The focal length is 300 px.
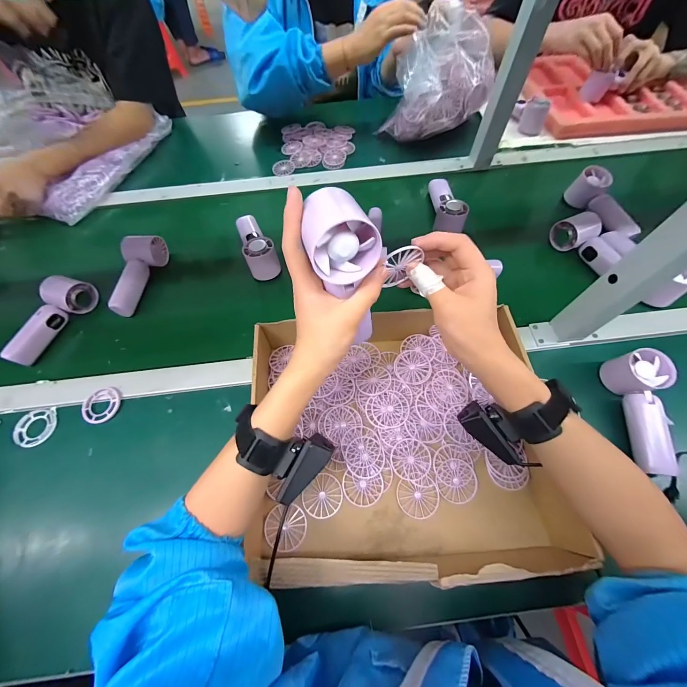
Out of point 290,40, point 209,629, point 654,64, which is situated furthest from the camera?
point 654,64

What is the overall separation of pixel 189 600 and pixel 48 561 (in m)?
0.289

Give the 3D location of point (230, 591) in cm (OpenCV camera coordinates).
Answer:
(-8.3, 18.3, 21.9)

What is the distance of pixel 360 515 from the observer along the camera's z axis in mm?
359

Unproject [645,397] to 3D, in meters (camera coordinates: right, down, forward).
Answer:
(0.387, 0.069, 0.380)

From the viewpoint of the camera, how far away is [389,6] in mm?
552

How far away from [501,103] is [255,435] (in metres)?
0.701

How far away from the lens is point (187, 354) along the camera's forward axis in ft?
2.143

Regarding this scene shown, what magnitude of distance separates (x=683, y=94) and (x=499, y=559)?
1131mm

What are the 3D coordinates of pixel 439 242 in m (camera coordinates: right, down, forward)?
(0.084, -0.087, 0.258)

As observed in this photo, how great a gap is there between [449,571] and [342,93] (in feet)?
3.550

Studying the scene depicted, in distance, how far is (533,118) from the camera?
0.685 metres

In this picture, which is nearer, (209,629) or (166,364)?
(209,629)

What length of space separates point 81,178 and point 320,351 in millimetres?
754

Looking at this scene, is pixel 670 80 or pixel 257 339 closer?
pixel 257 339

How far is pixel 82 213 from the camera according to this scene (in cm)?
62.6

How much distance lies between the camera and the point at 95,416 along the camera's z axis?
428 mm

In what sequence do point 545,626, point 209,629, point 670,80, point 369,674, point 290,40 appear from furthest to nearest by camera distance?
point 670,80, point 290,40, point 545,626, point 369,674, point 209,629

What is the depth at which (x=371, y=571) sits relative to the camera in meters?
0.287

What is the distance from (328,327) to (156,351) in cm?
49.8

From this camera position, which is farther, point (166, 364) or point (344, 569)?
point (166, 364)

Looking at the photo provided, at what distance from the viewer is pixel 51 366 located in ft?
1.627

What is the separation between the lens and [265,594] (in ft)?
0.761
